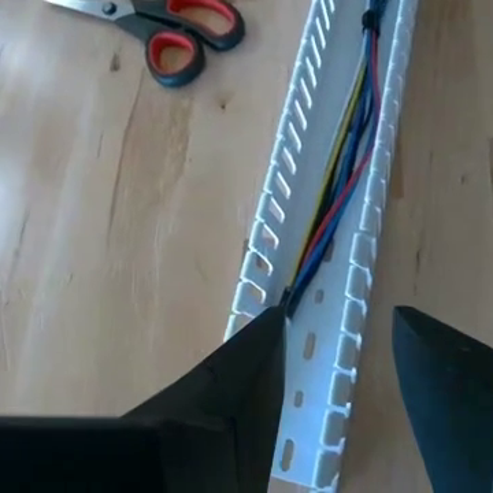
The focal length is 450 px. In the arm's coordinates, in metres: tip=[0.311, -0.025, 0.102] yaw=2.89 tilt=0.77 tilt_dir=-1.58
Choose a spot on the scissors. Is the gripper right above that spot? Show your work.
Scissors: pixel (151, 19)
Spot straight below the gripper: (372, 380)
Offset right in the picture ≈ -0.141 m
Offset up in the picture ≈ 0.252 m
Picture right, in the arm's axes = (cos(yaw), sin(yaw)) = (cos(2.89), sin(2.89)) = (-0.969, 0.249)
Picture up, in the arm's axes = (-sin(yaw), cos(yaw)) = (-0.249, -0.969)
Move = offset right · picture right + offset up · picture up = -0.141 · (-0.969, 0.249) + 0.252 · (-0.249, -0.969) = (0.074, -0.279) m
Target = tip + move = (0.311, -0.025) + (0.074, -0.279) = (0.385, -0.304) m
Distance to move = √(0.074² + (-0.279)²) = 0.289 m
Lined up (within 0.02 m)? 0.289 ≥ 0.02, so no
